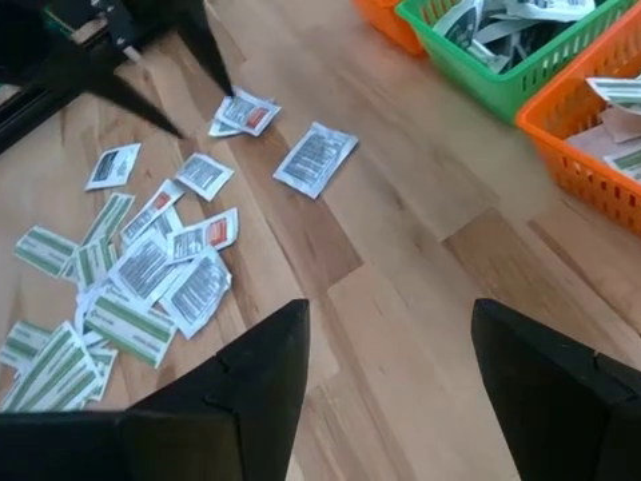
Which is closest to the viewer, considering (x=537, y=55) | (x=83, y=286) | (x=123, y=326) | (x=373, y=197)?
(x=537, y=55)

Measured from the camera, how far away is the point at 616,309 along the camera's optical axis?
19.4 cm

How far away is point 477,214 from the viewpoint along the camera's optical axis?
0.818 feet

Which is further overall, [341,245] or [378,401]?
[341,245]

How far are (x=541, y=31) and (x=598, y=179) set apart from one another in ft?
0.39

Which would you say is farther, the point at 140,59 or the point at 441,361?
the point at 140,59

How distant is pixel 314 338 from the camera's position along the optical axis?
259 millimetres

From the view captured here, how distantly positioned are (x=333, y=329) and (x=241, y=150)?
0.19 meters

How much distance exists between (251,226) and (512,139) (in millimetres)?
190

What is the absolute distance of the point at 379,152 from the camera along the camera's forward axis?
30.6cm

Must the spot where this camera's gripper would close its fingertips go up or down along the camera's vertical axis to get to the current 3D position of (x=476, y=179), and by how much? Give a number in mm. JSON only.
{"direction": "up", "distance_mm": 56}

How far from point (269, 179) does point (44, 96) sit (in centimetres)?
39.4

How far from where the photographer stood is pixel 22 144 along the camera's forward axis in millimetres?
569

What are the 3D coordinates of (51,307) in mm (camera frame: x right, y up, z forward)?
(-227, -57, 384)

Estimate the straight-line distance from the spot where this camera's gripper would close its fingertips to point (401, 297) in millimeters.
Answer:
142

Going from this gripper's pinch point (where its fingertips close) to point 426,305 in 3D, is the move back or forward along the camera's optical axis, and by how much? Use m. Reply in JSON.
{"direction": "forward", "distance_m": 0.130}

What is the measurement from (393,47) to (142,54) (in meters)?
0.35

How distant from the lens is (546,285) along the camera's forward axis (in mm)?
214

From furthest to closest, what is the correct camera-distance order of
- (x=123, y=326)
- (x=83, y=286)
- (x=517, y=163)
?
(x=83, y=286) > (x=123, y=326) > (x=517, y=163)

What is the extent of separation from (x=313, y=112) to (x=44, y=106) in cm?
39.8

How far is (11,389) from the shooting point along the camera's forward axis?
1.162 ft

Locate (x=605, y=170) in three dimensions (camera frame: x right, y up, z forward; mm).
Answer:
(121, 30, 172)

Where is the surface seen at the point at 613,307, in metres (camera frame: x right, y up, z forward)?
(0.140, -0.032, 0.195)

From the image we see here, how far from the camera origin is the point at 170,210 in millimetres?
375

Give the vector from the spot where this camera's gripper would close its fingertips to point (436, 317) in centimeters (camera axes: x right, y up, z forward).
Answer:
(4.4, -2.4, 12.4)

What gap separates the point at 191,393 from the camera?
63 mm

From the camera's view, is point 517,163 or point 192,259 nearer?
point 517,163
